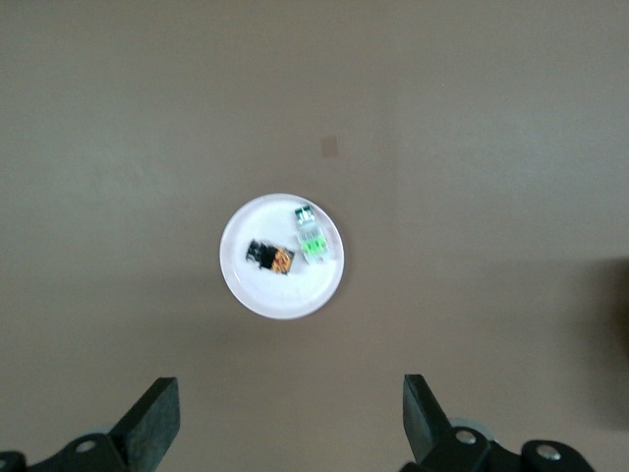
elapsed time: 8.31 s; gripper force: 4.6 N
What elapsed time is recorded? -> 8.31 s
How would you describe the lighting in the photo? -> The lighting is rather dim and uneven, with a dark shadow at the right edge.
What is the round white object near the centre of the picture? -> A white plate
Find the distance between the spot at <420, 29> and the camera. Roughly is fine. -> Roughly 0.53 metres.
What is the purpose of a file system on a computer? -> A file system organises how data is stored, named and retrieved on a storage device.
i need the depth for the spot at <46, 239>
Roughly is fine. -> Roughly 0.61 metres.
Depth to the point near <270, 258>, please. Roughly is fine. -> Roughly 0.57 metres.
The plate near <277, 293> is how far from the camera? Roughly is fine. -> Roughly 0.58 metres.
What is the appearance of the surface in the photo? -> It is a plain, smooth surface of a brownish-beige colour.
